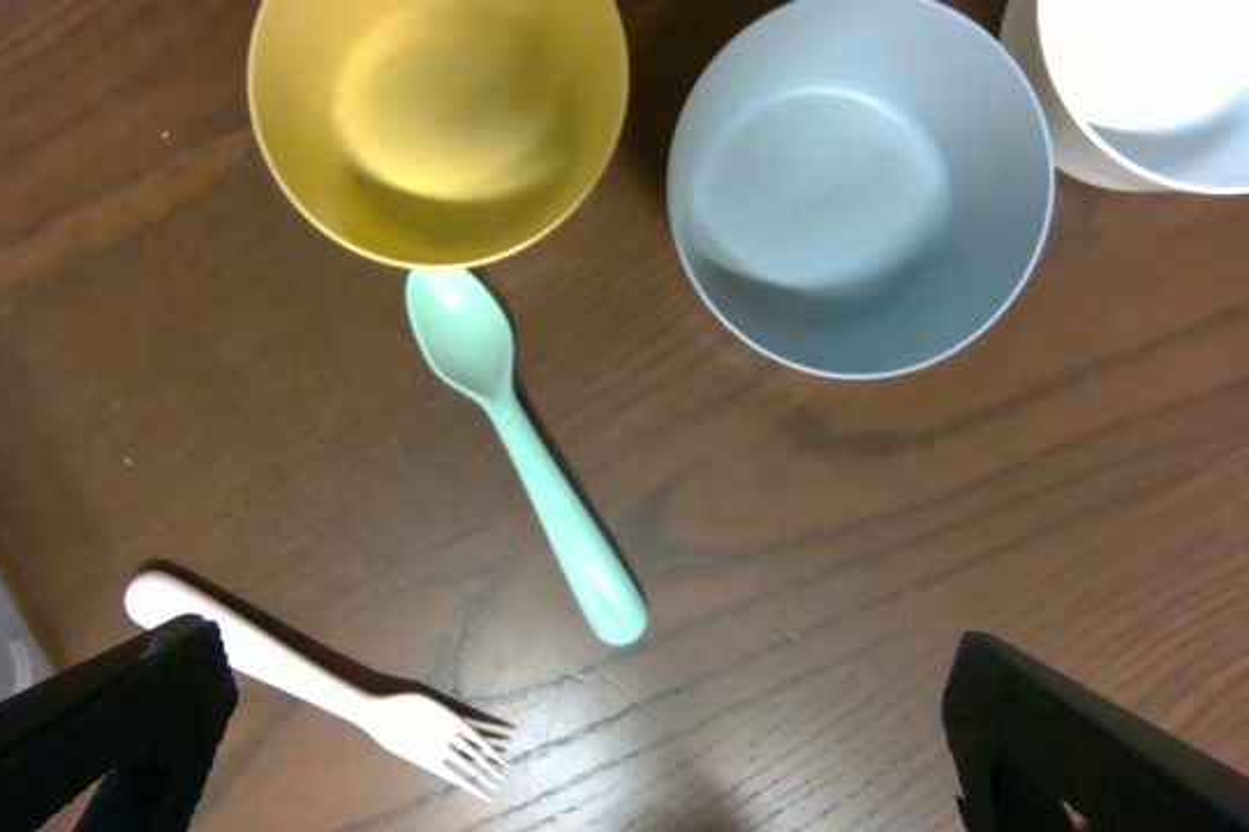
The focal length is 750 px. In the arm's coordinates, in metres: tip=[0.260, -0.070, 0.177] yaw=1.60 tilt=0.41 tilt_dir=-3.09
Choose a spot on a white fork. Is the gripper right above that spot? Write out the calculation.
White fork: pixel (327, 680)
Where the gripper would land: (584, 493)
Gap right in the image ~ -0.099 m
Gap up in the image ~ -0.072 m
Image right, in the arm's axes = (cos(yaw), sin(yaw)) = (cos(1.60), sin(1.60)) = (-0.029, 1.000)
Image up, in the arm's axes = (-sin(yaw), cos(yaw)) = (-1.000, -0.029)
Move = gap right * image right + gap up * image up = -0.099 * (-0.029, 1.000) + (-0.072) * (-1.000, -0.029) = (0.075, -0.097) m
Target = tip + move = (0.260, -0.070) + (0.075, -0.097) = (0.335, -0.167) m
Distance to move = sqrt(0.075**2 + (-0.097)**2) = 0.123 m
Lined up (within 0.02 m)? 0.123 >= 0.02, so no
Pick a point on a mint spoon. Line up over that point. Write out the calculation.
Mint spoon: pixel (526, 463)
Where the gripper would land: (584, 493)
Gap right in the image ~ -0.022 m
Gap up in the image ~ 0.013 m
Image right, in the arm's axes = (cos(yaw), sin(yaw)) = (cos(1.60), sin(1.60)) = (-0.029, 1.000)
Image up, in the arm's axes = (-sin(yaw), cos(yaw)) = (-1.000, -0.029)
Move = gap right * image right + gap up * image up = -0.022 * (-0.029, 1.000) + 0.013 * (-1.000, -0.029) = (-0.012, -0.022) m
Target = tip + move = (0.260, -0.070) + (-0.012, -0.022) = (0.248, -0.092) m
Distance to move = sqrt((-0.012)**2 + (-0.022)**2) = 0.025 m
Lined up before moving (within 0.02 m)? 0.025 >= 0.02, so no
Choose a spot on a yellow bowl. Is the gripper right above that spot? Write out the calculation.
Yellow bowl: pixel (440, 121)
Where the gripper would land: (584, 493)
Gap right in the image ~ -0.054 m
Gap up in the image ~ 0.139 m
Image right, in the arm's axes = (cos(yaw), sin(yaw)) = (cos(1.60), sin(1.60)) = (-0.029, 1.000)
Image up, in the arm's axes = (-sin(yaw), cos(yaw)) = (-1.000, -0.029)
Move = gap right * image right + gap up * image up = -0.054 * (-0.029, 1.000) + 0.139 * (-1.000, -0.029) = (-0.137, -0.058) m
Target = tip + move = (0.260, -0.070) + (-0.137, -0.058) = (0.123, -0.128) m
Distance to move = sqrt((-0.137)**2 + (-0.058)**2) = 0.149 m
Lined up (within 0.02 m)? 0.149 >= 0.02, so no
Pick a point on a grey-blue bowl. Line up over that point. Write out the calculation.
Grey-blue bowl: pixel (859, 188)
Where the gripper would land: (584, 493)
Gap right in the image ~ 0.100 m
Gap up in the image ~ 0.114 m
Image right, in the arm's axes = (cos(yaw), sin(yaw)) = (cos(1.60), sin(1.60)) = (-0.029, 1.000)
Image up, in the arm's axes = (-sin(yaw), cos(yaw)) = (-1.000, -0.029)
Move = gap right * image right + gap up * image up = 0.100 * (-0.029, 1.000) + 0.114 * (-1.000, -0.029) = (-0.117, 0.097) m
Target = tip + move = (0.260, -0.070) + (-0.117, 0.097) = (0.143, 0.027) m
Distance to move = sqrt((-0.117)**2 + 0.097**2) = 0.152 m
Lined up before moving (within 0.02 m)? 0.152 >= 0.02, so no
